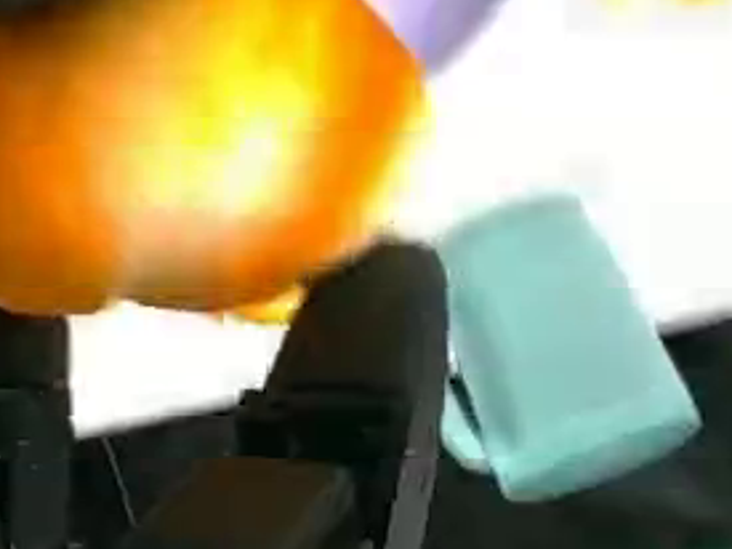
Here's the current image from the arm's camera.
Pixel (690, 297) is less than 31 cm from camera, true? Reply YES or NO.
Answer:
NO.
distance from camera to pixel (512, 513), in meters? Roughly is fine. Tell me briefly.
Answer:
Pixel (512, 513) lies at roughly 0.77 m from the camera.
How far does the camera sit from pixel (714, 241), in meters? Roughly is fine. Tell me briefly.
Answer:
The camera sees pixel (714, 241) at a depth of 0.53 m.
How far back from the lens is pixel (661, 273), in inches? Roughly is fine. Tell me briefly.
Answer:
The camera sees pixel (661, 273) at a depth of 21 in.
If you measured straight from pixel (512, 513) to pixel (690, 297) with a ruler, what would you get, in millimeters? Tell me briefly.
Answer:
Pixel (512, 513) and pixel (690, 297) are 251 mm apart.
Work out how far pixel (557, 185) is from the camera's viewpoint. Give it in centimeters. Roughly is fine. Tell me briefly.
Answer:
From the viewpoint of this photo, pixel (557, 185) is 41 cm away.
